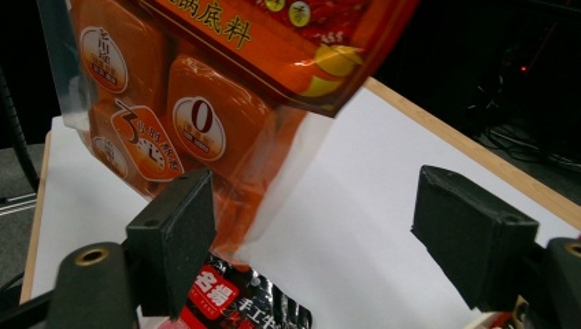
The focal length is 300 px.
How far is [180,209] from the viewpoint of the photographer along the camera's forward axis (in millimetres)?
73

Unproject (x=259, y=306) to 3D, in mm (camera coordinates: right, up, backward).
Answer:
(-24, -113, -236)

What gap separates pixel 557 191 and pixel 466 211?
177.4 centimetres

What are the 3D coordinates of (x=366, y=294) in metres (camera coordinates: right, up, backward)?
(0.066, -0.112, -0.256)

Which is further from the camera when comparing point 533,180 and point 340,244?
point 533,180

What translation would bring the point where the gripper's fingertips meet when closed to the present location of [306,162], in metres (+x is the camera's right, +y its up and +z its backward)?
(0.012, 0.009, -0.272)

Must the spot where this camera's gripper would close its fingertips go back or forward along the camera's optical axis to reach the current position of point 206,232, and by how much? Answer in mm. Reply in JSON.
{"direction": "back", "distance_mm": 22}

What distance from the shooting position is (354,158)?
400 millimetres

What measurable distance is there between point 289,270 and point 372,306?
75 millimetres

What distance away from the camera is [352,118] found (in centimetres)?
47.7

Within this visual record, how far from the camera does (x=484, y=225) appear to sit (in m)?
0.071

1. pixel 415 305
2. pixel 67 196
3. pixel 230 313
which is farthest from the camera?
pixel 67 196

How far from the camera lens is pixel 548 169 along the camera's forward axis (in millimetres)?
1500

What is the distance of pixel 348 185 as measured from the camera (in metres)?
0.359

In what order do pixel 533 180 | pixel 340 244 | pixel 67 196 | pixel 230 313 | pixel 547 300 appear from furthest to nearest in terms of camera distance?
pixel 533 180 → pixel 67 196 → pixel 340 244 → pixel 230 313 → pixel 547 300

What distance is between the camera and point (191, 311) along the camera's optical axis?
8.92 inches

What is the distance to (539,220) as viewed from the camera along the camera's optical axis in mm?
332

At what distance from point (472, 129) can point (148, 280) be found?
1.888m

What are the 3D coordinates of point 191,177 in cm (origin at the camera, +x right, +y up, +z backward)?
(-3.0, -0.4, -9.2)

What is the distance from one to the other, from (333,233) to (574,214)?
0.300 meters

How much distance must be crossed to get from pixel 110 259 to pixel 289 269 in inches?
9.00

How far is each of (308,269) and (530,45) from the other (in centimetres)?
201.1

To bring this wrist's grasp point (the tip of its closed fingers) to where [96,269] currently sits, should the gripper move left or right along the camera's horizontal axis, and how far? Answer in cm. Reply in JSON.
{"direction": "left", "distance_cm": 4.5}

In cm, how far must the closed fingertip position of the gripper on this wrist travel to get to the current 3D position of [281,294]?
16.8

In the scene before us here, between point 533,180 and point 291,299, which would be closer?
point 291,299

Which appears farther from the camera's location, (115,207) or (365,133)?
(365,133)

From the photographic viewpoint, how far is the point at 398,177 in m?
0.375
